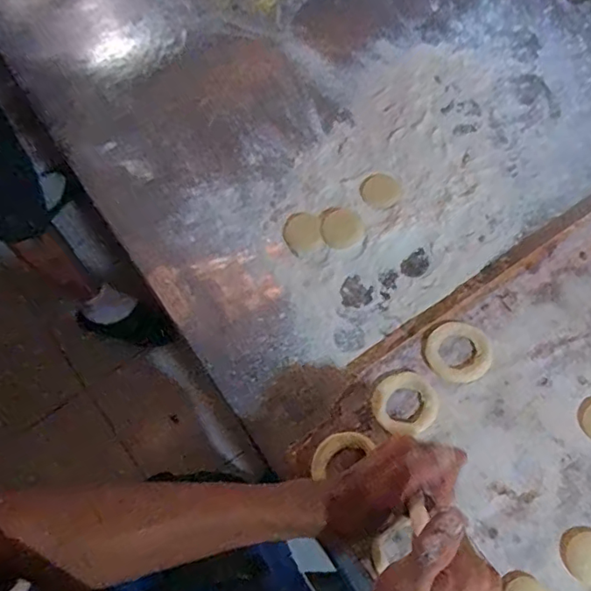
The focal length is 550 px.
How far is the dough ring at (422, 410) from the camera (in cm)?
51.1
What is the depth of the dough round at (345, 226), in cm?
58.3
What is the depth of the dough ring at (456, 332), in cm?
52.4
